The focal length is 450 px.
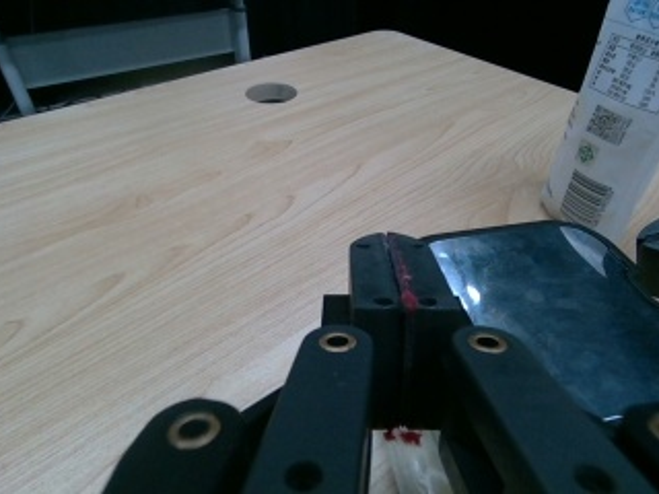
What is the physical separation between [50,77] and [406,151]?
4.659ft

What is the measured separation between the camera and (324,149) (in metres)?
0.353

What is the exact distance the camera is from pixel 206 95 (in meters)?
0.424

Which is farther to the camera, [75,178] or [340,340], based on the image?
[75,178]

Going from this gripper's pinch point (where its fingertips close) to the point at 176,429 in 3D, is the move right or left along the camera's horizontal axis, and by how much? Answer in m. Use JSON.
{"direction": "left", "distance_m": 0.032}

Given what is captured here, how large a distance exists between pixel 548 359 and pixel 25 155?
378 millimetres

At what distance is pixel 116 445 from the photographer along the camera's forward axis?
177 millimetres

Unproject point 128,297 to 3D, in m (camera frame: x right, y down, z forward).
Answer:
(-0.104, 0.026, 0.235)

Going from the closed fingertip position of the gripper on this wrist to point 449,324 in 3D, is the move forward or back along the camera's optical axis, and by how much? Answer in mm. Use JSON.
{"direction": "back", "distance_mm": 36}

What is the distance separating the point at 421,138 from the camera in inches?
14.55

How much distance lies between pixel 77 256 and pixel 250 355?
125mm

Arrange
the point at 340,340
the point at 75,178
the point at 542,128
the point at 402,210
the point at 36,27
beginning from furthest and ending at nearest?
the point at 36,27 → the point at 542,128 → the point at 75,178 → the point at 402,210 → the point at 340,340

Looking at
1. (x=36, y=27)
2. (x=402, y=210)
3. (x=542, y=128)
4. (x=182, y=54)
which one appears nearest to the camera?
(x=402, y=210)

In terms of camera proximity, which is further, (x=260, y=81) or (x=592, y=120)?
(x=260, y=81)

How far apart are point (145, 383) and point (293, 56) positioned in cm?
41.9

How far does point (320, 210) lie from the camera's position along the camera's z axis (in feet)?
0.963

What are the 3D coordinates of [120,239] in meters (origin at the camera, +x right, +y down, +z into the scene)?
(-0.124, -0.004, 0.269)

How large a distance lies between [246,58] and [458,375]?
175.5 centimetres

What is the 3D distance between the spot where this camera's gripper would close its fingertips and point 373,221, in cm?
17.5

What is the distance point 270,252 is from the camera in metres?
0.263

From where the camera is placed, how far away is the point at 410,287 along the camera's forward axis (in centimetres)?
8.4

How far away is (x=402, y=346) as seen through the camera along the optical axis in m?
0.079

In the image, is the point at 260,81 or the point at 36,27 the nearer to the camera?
the point at 260,81

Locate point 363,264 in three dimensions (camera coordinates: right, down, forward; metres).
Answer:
(0.007, 0.004, 0.095)

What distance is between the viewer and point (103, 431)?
18.1 centimetres

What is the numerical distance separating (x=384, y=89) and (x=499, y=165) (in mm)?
160

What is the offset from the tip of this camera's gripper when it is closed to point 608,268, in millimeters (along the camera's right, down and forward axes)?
(69, -1, 15)
